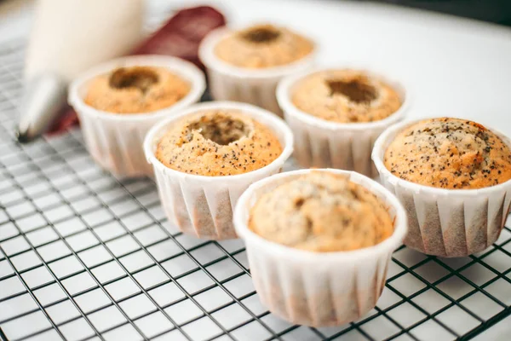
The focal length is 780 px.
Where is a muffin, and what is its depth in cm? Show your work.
Location: (319, 243)
Edges: (234, 219), (387, 263)
Size in pixels = sqrt((387 - 234)**2 + (263 - 219)**2) = 159 px
Physical size ~ 6.4 cm
Distance = focal length * physical size / size in pixels = 780 * 6.4 / 159 = 31.4 cm
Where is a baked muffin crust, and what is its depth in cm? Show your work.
Location: (320, 214)
Edges: (250, 210), (390, 217)
Size in pixels = sqrt((390 - 250)**2 + (217 - 210)**2) = 140 px
Physical size ~ 5.6 cm
Distance = focal length * physical size / size in pixels = 780 * 5.6 / 140 = 31.2 cm
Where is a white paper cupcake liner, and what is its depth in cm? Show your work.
Location: (318, 272)
Edges: (248, 253), (386, 274)
Size in pixels = sqrt((386 - 248)**2 + (274 - 253)**2) = 140 px
Physical size ~ 5.6 cm
Distance = focal length * physical size / size in pixels = 780 * 5.6 / 140 = 31.2 cm
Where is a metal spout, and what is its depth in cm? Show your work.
Location: (40, 106)
Edges: (22, 142), (55, 75)
Size in pixels = sqrt((55 - 22)**2 + (142 - 75)**2) = 75 px
Physical size ~ 4.5 cm
Distance = focal length * physical size / size in pixels = 780 * 4.5 / 75 = 46.8 cm
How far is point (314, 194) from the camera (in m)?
0.320
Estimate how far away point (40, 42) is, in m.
0.506
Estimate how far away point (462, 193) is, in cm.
33.4
